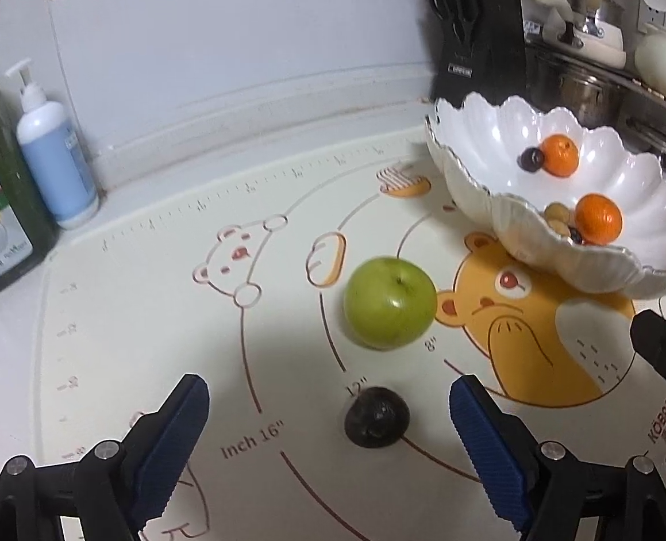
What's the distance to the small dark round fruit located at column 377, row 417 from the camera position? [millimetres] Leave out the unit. 142
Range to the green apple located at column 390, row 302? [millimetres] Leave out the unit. 165
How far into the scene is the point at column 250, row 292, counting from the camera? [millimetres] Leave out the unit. 226
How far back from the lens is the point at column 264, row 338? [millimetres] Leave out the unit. 200
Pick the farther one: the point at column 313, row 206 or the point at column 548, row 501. point at column 313, row 206
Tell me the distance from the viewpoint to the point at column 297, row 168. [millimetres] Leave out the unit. 348
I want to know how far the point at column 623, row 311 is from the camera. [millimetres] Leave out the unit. 199
